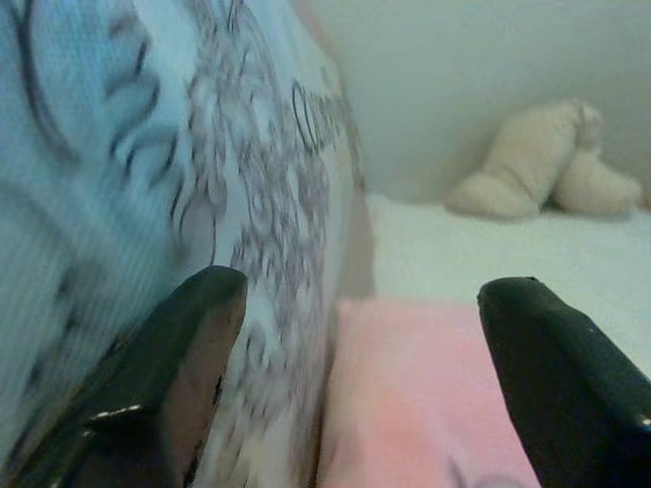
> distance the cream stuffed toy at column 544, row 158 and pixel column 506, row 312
around 113.0 cm
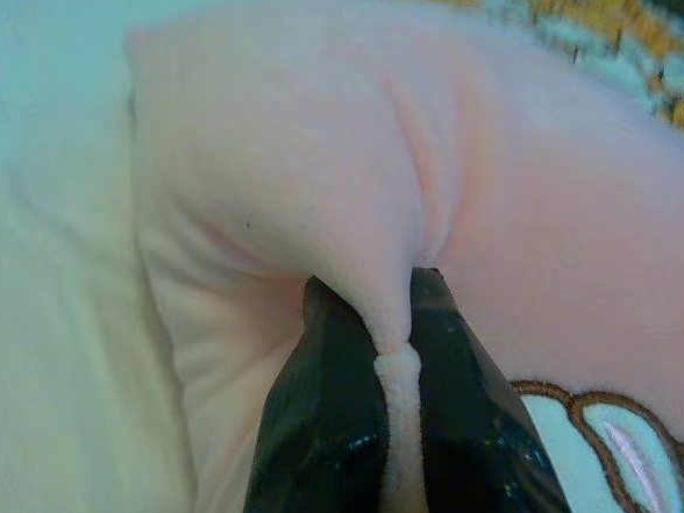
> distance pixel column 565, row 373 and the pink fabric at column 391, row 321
around 5.9 cm
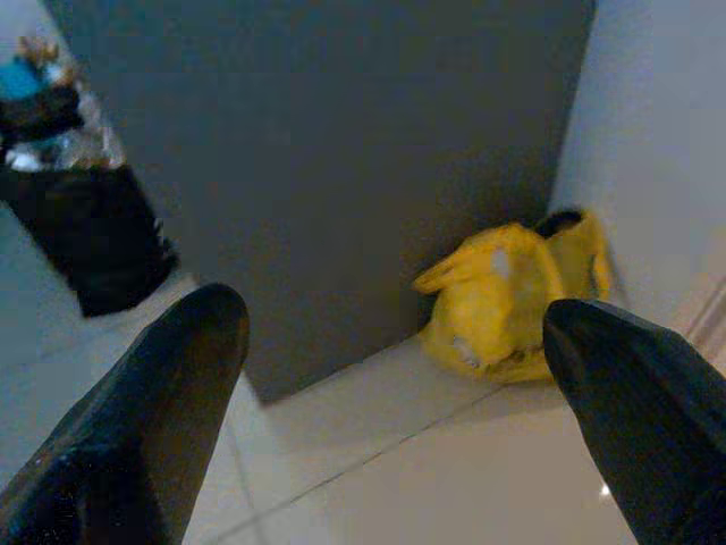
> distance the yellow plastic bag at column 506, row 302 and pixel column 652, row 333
around 74.8 cm
